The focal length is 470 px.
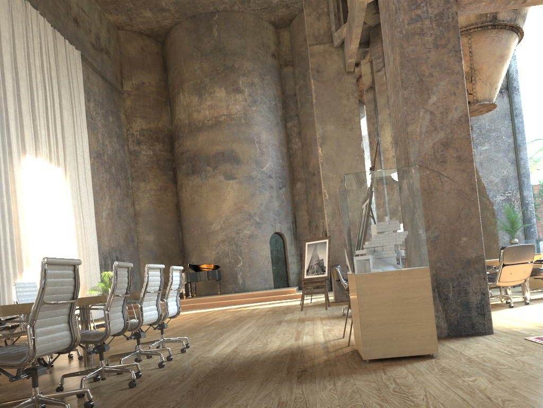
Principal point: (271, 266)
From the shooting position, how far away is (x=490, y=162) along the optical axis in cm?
1083

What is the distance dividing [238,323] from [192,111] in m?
12.9

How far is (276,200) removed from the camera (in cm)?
1899

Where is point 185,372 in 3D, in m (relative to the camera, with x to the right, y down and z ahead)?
(-0.77, 0.94, 4.17)

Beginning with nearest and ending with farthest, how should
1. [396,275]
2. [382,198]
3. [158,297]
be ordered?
[396,275], [158,297], [382,198]

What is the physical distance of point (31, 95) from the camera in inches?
476

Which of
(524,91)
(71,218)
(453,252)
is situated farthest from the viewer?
(524,91)

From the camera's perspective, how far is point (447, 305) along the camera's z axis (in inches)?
181

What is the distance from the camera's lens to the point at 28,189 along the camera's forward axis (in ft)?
37.6

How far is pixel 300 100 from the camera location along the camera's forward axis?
19745mm

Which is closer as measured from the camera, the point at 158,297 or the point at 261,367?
the point at 261,367

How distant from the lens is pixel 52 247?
12.3 meters

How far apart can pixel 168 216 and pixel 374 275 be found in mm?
17024

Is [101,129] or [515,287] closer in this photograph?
[515,287]

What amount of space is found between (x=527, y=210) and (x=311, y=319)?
22.8 metres

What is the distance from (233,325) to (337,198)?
4.88 meters

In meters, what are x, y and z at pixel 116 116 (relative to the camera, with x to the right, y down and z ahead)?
(-6.01, -5.86, 18.12)

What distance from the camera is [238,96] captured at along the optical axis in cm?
1857

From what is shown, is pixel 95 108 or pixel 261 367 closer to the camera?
pixel 261 367

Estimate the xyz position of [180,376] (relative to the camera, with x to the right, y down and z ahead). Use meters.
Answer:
(-0.79, 0.94, 4.02)

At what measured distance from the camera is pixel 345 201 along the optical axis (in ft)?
81.5

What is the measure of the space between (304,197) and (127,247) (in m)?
7.63

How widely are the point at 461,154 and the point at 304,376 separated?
2.76 meters
